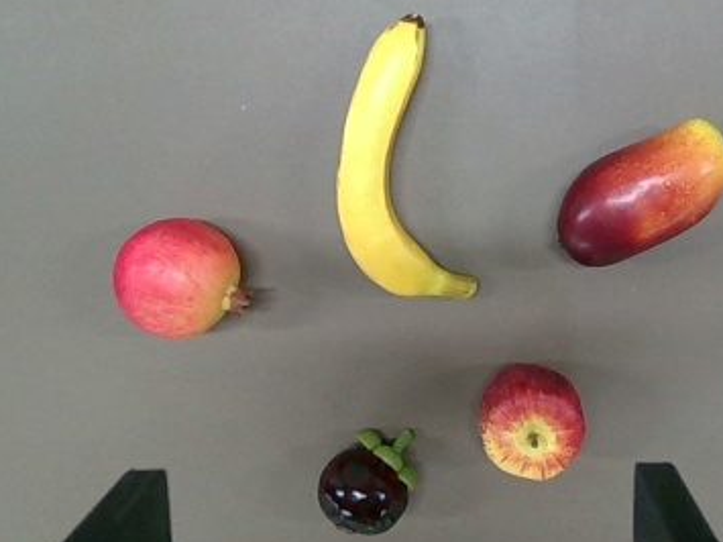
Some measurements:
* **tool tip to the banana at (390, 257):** 35.0cm
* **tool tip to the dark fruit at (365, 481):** 37.9cm
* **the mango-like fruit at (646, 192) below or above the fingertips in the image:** above
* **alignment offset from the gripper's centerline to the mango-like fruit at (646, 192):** right 12.5cm, up 3.1cm
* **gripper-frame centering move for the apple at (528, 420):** right 5.5cm, down 11.5cm
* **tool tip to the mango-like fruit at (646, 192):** 34.2cm
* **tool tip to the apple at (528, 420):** 35.0cm
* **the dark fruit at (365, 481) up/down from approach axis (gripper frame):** down 16.2cm
